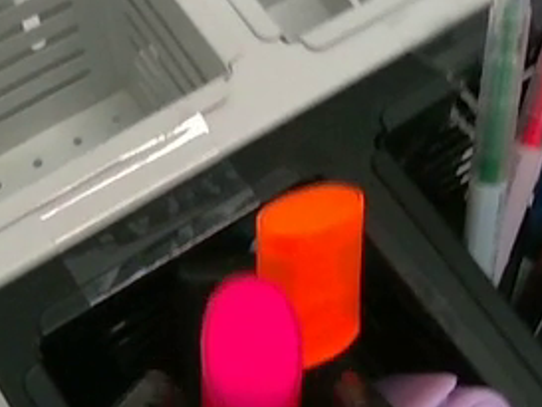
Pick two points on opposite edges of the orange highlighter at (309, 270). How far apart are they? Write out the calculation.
True size: about 3.8 cm
Endpoints: (309, 185), (309, 370)
Size in the image = 370 - 185 = 185 px
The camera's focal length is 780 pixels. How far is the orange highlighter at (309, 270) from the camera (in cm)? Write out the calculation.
Distance = focal length * true size / size in the image = 780 * 3.8 / 185 = 16.0 cm
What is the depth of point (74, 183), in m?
0.179
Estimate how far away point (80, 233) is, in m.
0.175
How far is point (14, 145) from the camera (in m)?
0.295
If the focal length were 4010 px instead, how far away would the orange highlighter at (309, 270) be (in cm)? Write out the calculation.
Distance = focal length * true size / size in the image = 4010 * 3.8 / 185 = 82.4 cm
